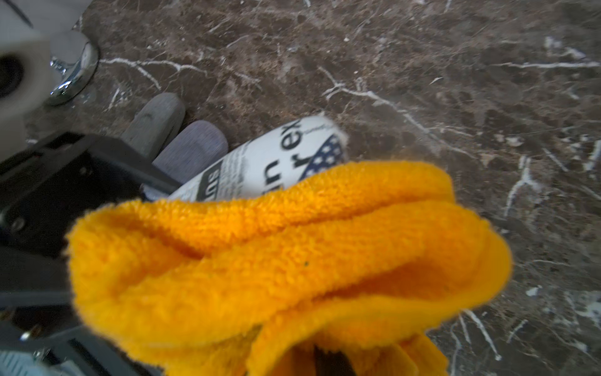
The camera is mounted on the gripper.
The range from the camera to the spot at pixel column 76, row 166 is 126 mm.
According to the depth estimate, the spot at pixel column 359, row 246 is 63 mm from the camera.
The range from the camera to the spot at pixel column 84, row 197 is 133 mm.
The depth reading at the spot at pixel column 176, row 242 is 68 mm.
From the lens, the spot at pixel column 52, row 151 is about 126 mm away.
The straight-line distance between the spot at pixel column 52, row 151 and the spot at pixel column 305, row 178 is 161 mm.
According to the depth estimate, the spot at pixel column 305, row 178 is 74 mm from the camera.
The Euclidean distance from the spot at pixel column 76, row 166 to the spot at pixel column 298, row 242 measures 150 mm.
